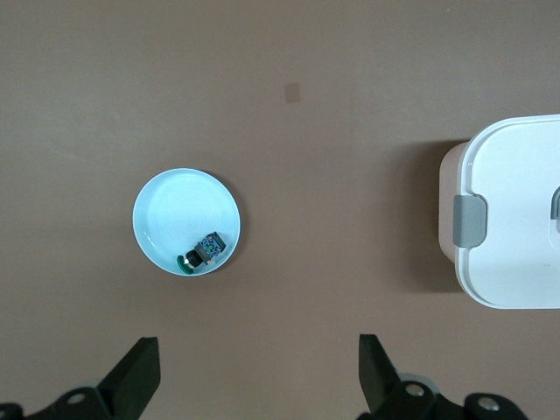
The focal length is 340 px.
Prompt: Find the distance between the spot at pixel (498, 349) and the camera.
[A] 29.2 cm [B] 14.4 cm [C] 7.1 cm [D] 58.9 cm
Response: D

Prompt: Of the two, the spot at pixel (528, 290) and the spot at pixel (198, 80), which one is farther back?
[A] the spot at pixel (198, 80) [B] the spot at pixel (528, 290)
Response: A

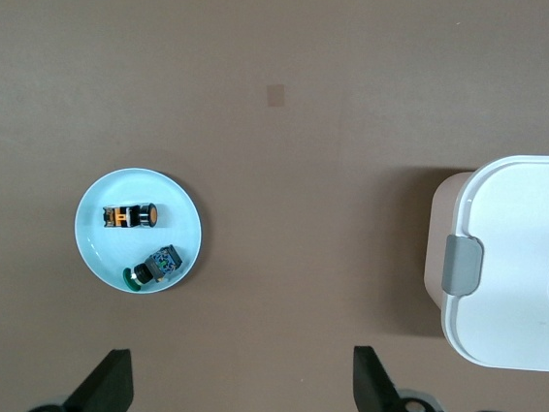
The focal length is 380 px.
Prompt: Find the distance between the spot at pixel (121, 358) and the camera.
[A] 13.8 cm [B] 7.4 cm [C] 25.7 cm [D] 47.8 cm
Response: A

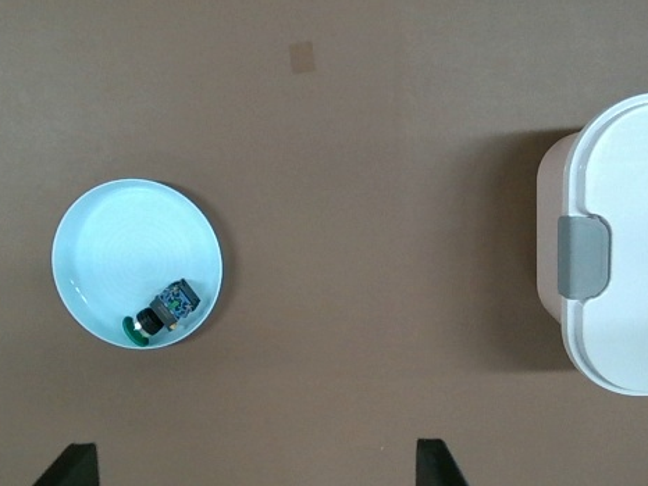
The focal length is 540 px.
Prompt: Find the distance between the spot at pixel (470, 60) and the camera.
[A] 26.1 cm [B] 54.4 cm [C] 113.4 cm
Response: B

